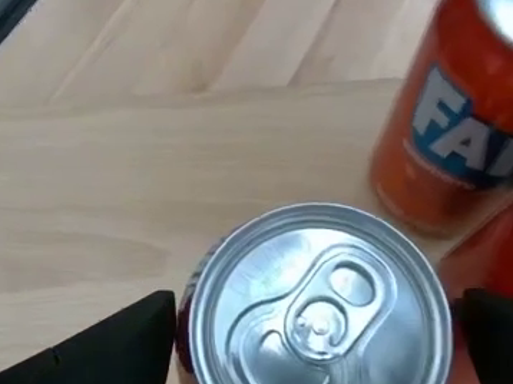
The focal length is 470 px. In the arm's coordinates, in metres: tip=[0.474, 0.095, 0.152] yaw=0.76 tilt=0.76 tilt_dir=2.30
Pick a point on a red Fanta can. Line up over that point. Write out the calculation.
Red Fanta can: at (317, 341)
Going straight down, the gripper lands at: (325, 306)
Gap right in the picture: about -0.003 m
Gap up in the picture: about -0.011 m
Picture right, in the arm's axes = (cos(yaw), sin(yaw)) = (cos(0.76), sin(0.76)) = (0.725, 0.689)
Picture up, in the arm's axes = (-sin(yaw), cos(yaw)) = (-0.689, 0.725)
Move = gap right * picture right + gap up * picture up = -0.003 * (0.725, 0.689) + (-0.011) * (-0.689, 0.725) = (0.005, -0.010) m
New position = tip + move = (0.474, 0.095) + (0.005, -0.010) = (0.479, 0.085) m
Distance to move = sqrt(0.005^2 + (-0.010)^2) = 0.011 m
Lined up to begin with (within 0.02 m)? 0.011 < 0.02, so yes
